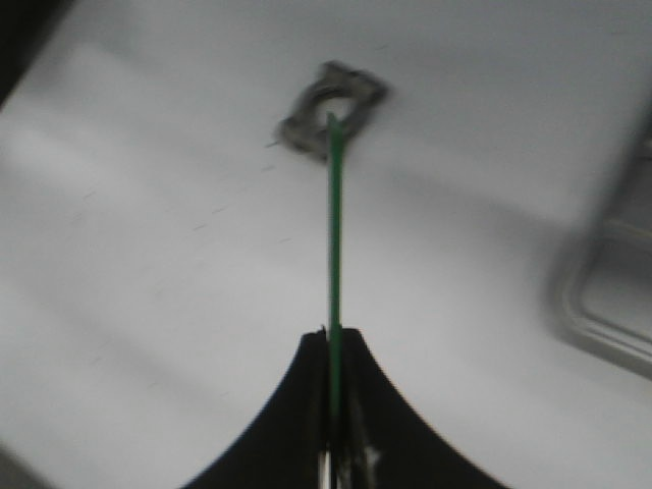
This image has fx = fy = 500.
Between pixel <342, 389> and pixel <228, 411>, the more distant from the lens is pixel <228, 411>.
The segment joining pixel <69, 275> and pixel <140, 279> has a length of 0.049 m.
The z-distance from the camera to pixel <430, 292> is 0.257 m.
